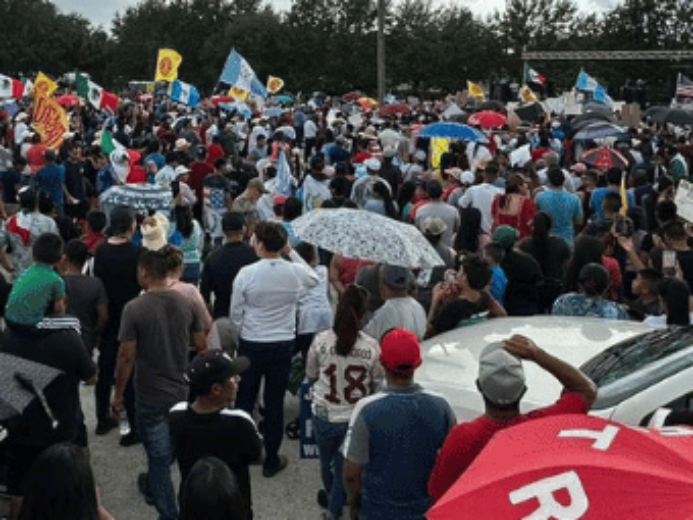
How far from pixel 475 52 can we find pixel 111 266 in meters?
52.5

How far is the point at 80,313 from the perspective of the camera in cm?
683

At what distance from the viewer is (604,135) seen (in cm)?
2117

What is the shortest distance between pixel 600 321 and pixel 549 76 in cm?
4908

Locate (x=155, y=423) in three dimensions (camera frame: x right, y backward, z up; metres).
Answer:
(-1.13, -5.94, -0.97)

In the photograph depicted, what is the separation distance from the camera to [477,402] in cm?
531

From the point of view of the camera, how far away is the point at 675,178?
1541 cm

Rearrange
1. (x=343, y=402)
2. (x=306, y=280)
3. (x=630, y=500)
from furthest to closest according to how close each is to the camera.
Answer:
1. (x=306, y=280)
2. (x=343, y=402)
3. (x=630, y=500)

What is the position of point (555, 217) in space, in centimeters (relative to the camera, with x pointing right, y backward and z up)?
(206, -1083, 41)

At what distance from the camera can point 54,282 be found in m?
5.83

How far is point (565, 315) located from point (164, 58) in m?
19.4

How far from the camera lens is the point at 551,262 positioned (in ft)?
31.7

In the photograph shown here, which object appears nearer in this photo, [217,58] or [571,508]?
[571,508]

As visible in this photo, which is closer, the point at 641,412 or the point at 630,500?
the point at 630,500

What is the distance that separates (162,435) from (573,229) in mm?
6469

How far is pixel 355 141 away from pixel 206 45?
4202cm

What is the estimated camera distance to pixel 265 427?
7.38 meters

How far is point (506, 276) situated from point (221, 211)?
4891 mm

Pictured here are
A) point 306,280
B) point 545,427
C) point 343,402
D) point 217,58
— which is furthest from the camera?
point 217,58

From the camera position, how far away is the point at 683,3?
184 ft

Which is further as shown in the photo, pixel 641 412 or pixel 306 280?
pixel 306 280

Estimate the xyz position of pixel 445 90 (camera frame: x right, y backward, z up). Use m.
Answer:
(4.87, -55.11, 8.65)

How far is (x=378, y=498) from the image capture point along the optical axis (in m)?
4.32
